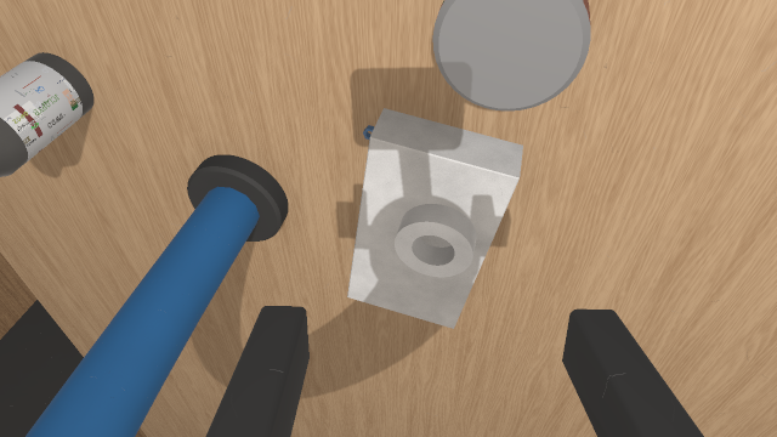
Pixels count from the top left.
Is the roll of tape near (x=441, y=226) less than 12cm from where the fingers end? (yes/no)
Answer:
No
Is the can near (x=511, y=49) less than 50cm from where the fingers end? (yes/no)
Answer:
Yes
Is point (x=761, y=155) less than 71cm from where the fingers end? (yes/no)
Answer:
Yes
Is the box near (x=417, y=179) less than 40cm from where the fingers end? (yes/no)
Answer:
Yes
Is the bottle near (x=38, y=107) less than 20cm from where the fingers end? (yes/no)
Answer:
No
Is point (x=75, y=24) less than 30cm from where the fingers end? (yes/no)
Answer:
No
